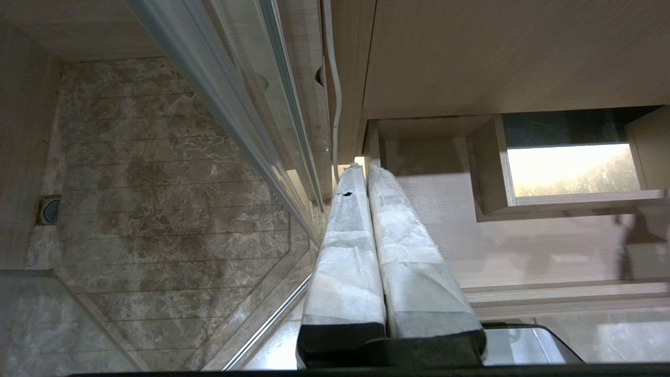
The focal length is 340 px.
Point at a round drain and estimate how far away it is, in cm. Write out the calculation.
Pixel: (51, 210)
Edges: (45, 225), (50, 194)
Apparent size = √((50 − 45)² + (225 − 194)²) = 31 px
Actual size ≈ 8.9 cm
Depth = focal length × actual size / apparent size = 340 × 8.9 / 31 = 97.6 cm
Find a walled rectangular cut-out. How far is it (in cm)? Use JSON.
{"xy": [570, 172], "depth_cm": 81.1}
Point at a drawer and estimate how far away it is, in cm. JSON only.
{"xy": [444, 231], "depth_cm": 76.2}
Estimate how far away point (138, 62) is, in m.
1.102
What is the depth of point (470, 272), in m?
0.746
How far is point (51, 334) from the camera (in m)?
0.908
